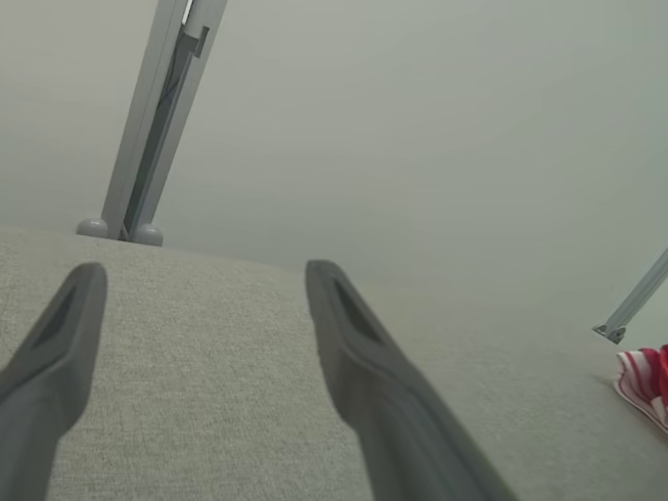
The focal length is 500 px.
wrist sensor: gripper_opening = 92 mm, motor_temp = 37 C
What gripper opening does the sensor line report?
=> 92 mm
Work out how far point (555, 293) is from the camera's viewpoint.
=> About 1.053 m
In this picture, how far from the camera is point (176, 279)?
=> About 0.322 m
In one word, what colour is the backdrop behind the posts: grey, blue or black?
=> Grey
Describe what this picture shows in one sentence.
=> Two grey gripper fingers reach over a pale grey surface, with metal posts behind them and a red and white striped cloth at the right edge.
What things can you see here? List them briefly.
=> gripper fingers, metal posts, striped cloth, grey surface, pale wall
